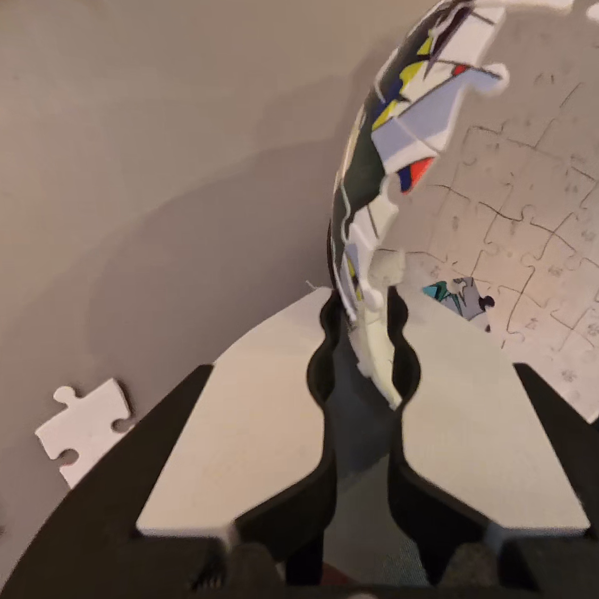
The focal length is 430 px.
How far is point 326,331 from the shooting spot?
106 millimetres

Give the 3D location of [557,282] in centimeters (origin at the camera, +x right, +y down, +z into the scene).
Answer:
(9.1, -0.6, 13.9)

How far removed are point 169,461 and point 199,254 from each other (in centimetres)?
9.9

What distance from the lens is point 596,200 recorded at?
121 millimetres

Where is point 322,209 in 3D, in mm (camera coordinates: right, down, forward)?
(10, -35, 171)

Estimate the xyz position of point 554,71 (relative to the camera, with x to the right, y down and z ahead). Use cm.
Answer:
(5.2, -4.6, 8.3)

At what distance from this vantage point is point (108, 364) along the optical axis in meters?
0.158

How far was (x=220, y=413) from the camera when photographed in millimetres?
84

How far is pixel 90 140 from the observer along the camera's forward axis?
0.506 feet

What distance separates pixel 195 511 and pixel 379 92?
8.8 centimetres

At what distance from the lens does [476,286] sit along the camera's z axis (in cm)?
15.4

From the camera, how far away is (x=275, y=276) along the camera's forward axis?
169 millimetres

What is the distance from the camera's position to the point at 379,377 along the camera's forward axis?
11.5cm

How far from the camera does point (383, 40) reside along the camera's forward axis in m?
0.174
